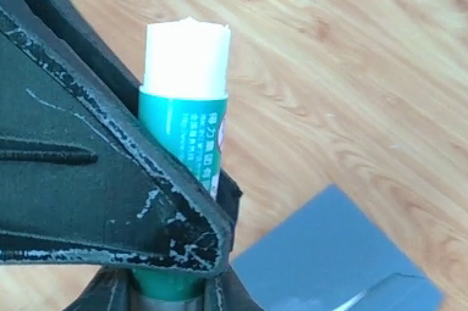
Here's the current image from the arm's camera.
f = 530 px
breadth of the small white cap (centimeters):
1.7
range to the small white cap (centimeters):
10.3
